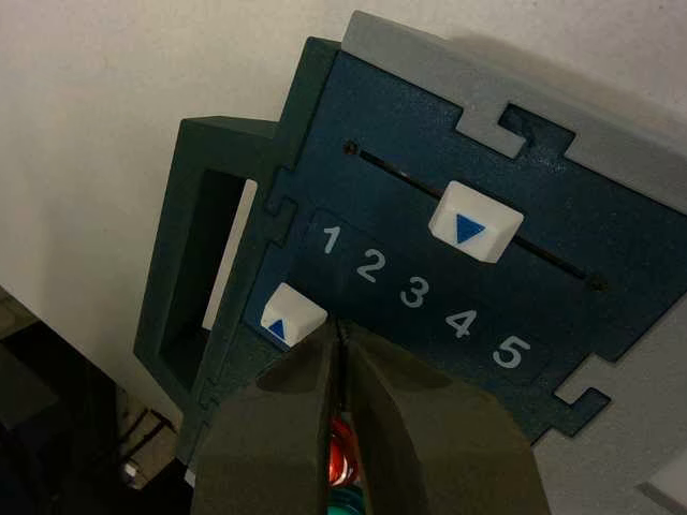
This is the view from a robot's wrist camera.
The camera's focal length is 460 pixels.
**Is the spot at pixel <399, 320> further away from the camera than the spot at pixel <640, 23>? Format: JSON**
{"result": false}

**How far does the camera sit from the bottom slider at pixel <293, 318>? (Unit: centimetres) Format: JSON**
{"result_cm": 14.3}

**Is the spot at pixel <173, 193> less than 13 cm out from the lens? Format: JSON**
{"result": false}

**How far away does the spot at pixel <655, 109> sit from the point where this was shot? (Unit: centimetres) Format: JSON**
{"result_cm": 16.8}

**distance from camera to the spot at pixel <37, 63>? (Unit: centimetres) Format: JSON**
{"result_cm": 30.5}

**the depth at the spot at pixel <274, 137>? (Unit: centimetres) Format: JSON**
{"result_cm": 13.7}

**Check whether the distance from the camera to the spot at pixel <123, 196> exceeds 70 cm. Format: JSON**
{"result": false}

